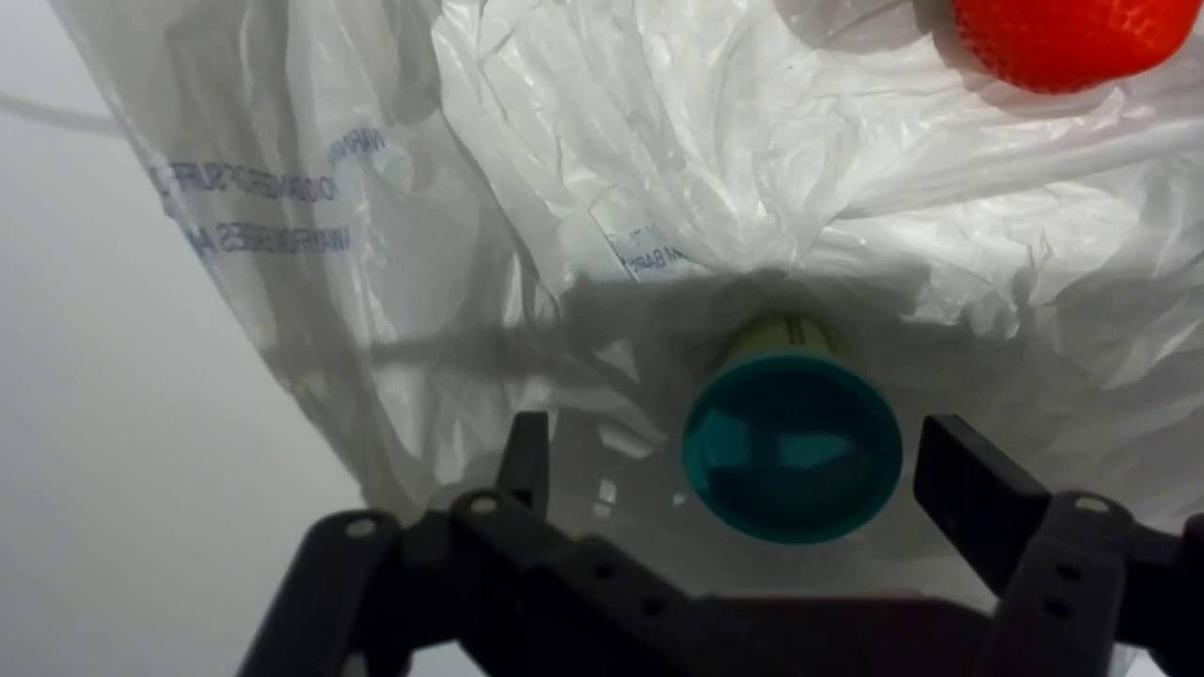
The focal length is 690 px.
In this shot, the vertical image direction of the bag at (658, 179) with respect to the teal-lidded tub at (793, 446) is up.
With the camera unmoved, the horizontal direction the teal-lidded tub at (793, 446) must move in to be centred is left.
